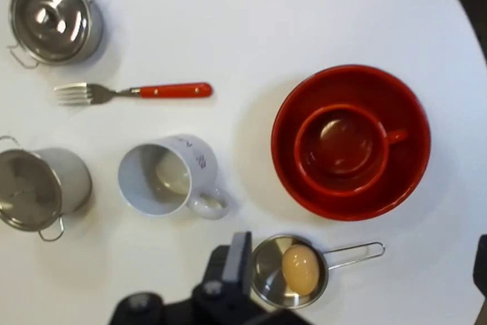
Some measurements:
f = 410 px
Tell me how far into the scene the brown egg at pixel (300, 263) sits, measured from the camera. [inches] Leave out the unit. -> 18.9
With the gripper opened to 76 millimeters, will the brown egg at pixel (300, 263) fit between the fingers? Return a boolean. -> true
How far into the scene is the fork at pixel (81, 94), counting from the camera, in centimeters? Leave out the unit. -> 50.8
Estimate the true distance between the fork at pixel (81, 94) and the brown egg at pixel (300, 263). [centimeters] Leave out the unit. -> 34.1
